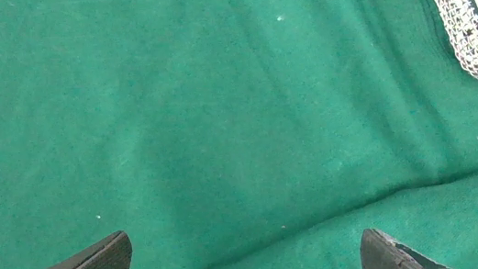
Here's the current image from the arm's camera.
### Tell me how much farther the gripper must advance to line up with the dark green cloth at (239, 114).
That'd be 6.1 inches.

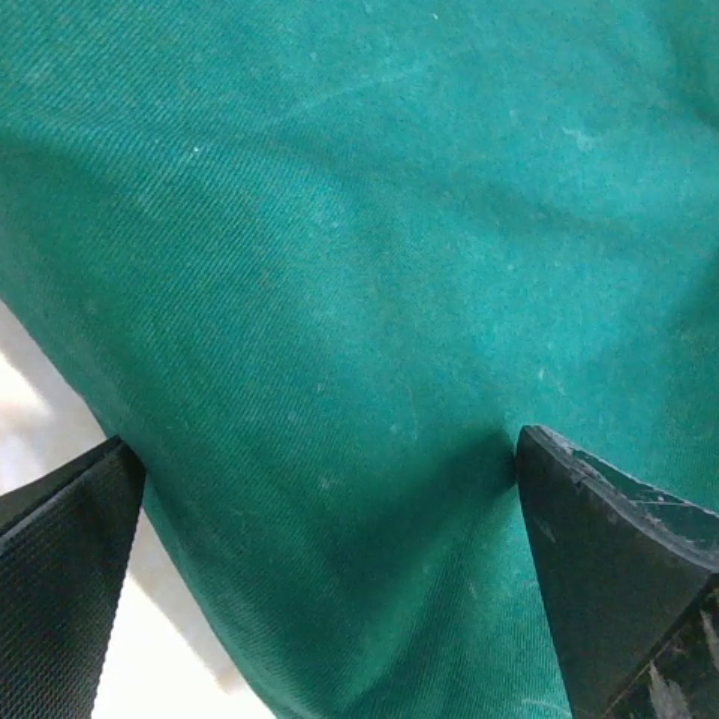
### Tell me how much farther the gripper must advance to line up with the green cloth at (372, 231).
That'd be 1.1 inches.

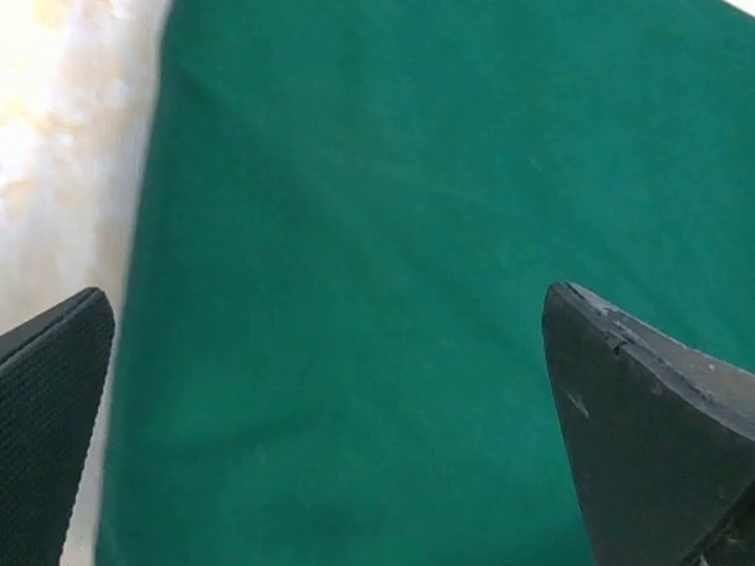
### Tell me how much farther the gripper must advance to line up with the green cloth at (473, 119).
That'd be 5.2 inches.

